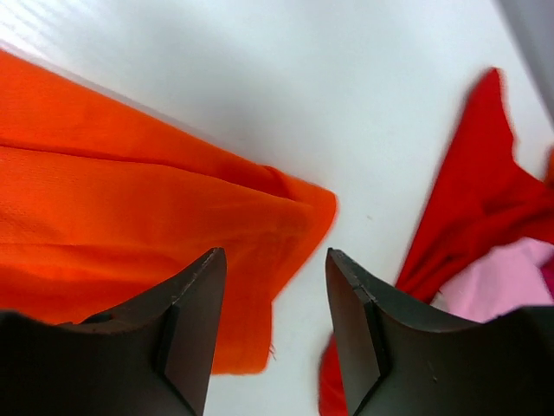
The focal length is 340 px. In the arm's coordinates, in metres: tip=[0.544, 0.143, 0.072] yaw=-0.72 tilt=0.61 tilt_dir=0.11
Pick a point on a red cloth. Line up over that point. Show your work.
Red cloth: pixel (486, 204)
Going straight down, the gripper lands at: (240, 214)
Gap right in the image ≈ 0.218 m
Gap up in the image ≈ -0.036 m, after correcting for the viewing angle (in raw pixels, the point is above the landing spot)
Image right, in the arm's axes = (cos(yaw), sin(yaw)) = (cos(-0.72), sin(-0.72)) = (0.752, -0.659)
Image up, in the arm's axes = (-sin(yaw), cos(yaw)) = (0.659, 0.752)
Move = gap right × image right + gap up × image up = 0.218 × (0.752, -0.659) + (-0.036) × (0.659, 0.752) = (0.140, -0.171) m
New position = tip + move = (0.544, 0.143) + (0.140, -0.171) = (0.684, -0.028) m
Length of the move = √(0.140² + (-0.171)²) = 0.221 m
Already lined up (within 0.02 m)? 0.221 ≥ 0.02, so no
